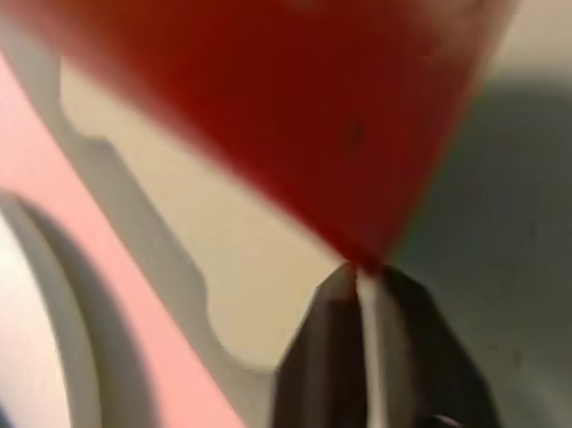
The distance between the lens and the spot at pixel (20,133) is twenty-two centimetres.
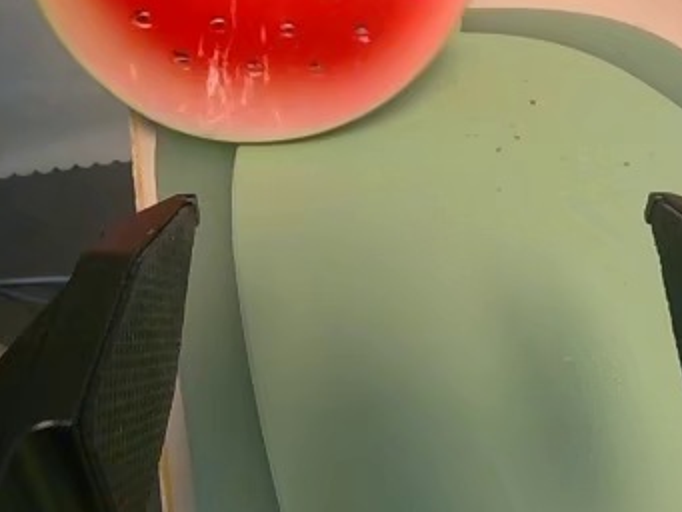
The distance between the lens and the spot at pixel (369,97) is twenty-six centimetres.
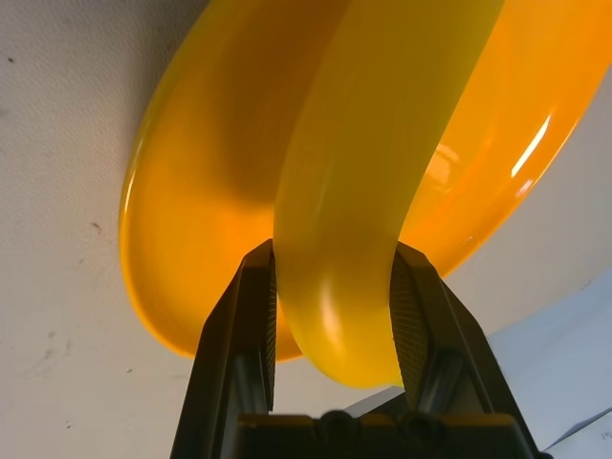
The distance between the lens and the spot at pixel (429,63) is eight centimetres.
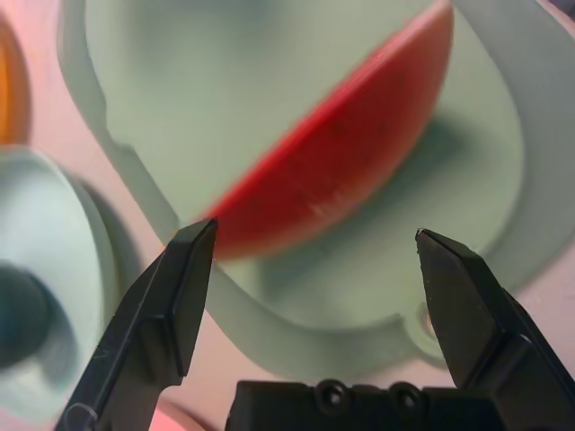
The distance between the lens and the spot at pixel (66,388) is twenty-seven centimetres.
